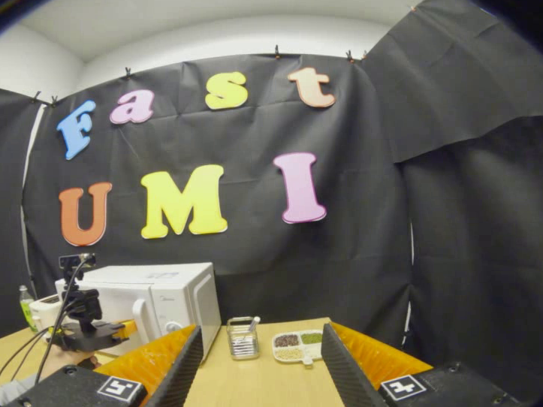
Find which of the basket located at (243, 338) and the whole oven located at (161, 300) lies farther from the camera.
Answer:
the basket
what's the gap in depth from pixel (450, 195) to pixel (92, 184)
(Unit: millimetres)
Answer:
212 millimetres
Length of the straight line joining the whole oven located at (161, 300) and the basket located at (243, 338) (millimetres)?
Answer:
256 millimetres
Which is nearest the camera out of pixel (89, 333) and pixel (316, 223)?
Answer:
pixel (89, 333)
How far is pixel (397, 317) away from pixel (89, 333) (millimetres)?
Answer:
1099 millimetres
